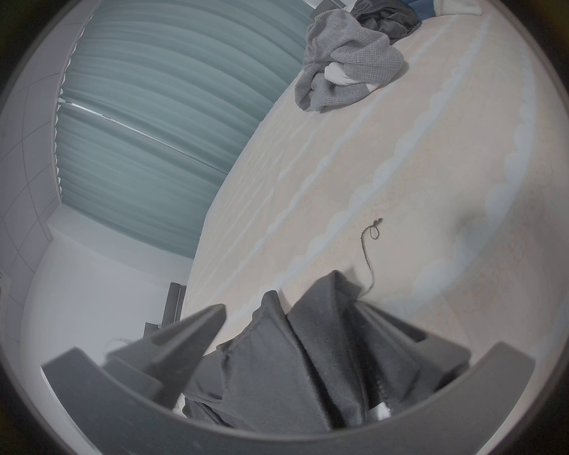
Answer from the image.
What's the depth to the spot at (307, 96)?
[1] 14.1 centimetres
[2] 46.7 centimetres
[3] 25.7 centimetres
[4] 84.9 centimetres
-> 3
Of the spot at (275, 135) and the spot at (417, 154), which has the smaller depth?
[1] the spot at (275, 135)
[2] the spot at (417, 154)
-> 2
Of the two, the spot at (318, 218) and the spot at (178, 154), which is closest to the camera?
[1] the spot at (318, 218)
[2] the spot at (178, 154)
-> 1
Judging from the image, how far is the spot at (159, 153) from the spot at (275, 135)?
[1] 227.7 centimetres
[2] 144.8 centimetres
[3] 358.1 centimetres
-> 2
